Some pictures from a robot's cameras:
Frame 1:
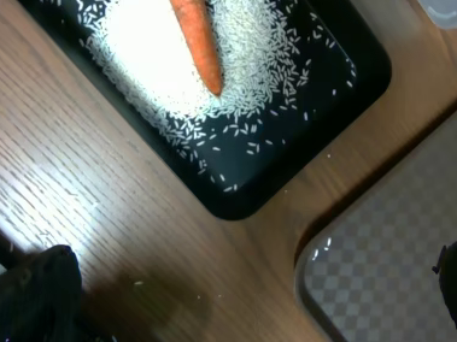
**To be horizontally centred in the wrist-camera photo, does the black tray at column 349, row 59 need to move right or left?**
left

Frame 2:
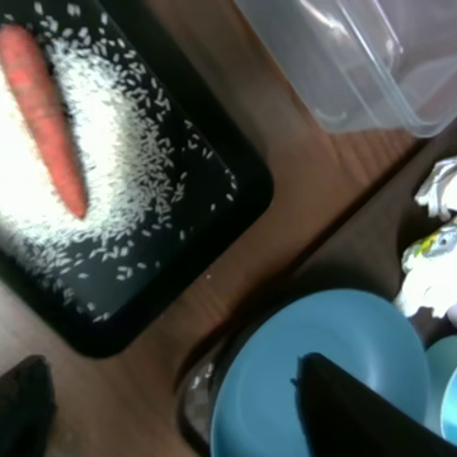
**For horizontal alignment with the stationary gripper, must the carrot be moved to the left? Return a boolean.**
false

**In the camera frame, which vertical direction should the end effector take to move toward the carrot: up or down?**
up

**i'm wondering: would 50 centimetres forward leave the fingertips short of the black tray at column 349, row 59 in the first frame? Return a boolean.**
false

